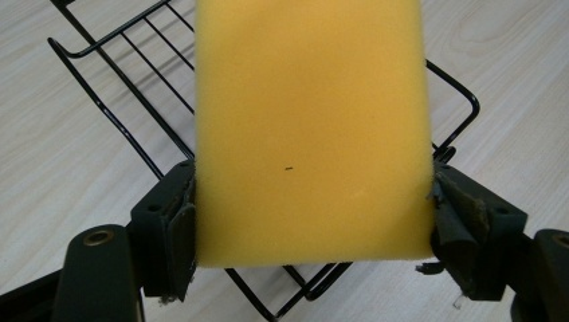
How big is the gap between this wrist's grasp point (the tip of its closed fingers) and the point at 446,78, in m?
0.098

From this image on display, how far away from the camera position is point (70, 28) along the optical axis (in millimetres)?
230

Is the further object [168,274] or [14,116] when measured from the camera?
[14,116]

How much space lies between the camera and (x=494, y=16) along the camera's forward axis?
236mm

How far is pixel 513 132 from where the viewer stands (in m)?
0.205

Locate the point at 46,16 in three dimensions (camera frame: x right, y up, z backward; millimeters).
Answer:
(-193, 117, -234)

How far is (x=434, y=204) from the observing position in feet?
0.268

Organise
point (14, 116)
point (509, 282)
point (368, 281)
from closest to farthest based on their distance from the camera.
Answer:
1. point (509, 282)
2. point (368, 281)
3. point (14, 116)

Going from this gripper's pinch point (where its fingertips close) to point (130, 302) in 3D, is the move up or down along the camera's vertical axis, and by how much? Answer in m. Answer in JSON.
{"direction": "down", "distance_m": 0.016}

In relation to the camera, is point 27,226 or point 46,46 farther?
point 46,46

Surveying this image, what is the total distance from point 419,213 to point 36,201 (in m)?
0.226

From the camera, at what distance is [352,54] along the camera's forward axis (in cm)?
8.1

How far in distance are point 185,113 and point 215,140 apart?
141 millimetres

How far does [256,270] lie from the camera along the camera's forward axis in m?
0.176

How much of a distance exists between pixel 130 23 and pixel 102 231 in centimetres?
20.7

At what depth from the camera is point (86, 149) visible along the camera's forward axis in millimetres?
199

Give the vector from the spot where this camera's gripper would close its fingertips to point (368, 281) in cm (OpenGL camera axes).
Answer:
(4.1, -6.5, -6.2)

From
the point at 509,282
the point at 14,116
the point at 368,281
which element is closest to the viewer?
the point at 509,282

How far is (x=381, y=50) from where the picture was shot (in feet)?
0.268

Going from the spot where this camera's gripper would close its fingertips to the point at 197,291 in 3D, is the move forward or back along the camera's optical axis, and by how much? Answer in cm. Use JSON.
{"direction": "forward", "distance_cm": 5.9}

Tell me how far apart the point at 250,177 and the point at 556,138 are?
23.8cm

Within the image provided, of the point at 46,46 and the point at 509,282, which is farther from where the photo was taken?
the point at 46,46

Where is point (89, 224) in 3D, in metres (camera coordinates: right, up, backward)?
(-0.124, -0.040, -0.184)

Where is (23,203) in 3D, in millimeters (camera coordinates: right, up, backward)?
(-170, -27, -188)

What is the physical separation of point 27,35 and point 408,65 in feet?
0.944

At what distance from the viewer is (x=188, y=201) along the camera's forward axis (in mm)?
78

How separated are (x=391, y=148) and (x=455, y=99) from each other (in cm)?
16.9
